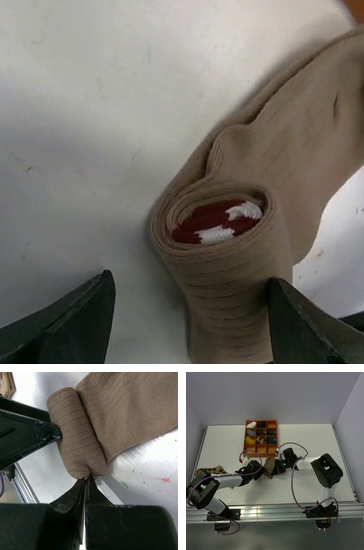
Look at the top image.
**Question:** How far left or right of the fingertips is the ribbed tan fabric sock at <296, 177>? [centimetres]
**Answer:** 4.5 centimetres right

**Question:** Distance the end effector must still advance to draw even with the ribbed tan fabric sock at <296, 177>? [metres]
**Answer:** around 0.061 metres

